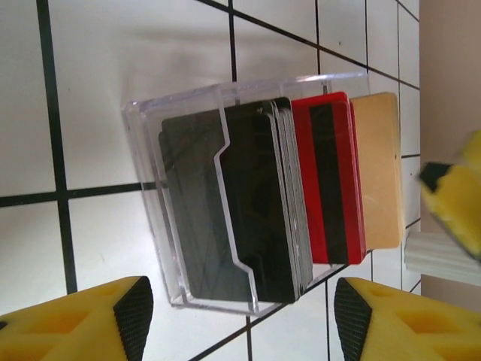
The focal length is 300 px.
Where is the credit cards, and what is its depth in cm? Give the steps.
Pixel: (331, 180)
Edges: (320, 95), (343, 264)
Size in the image = sqrt((343 - 320)^2 + (264 - 95)^2) = 171 px
True size ≈ 9.1 cm
Depth = focal length * true size / size in the image = 300 * 9.1 / 171 = 16.0 cm
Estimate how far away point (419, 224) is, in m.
0.462
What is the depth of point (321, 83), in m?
0.252
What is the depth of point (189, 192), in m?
0.132
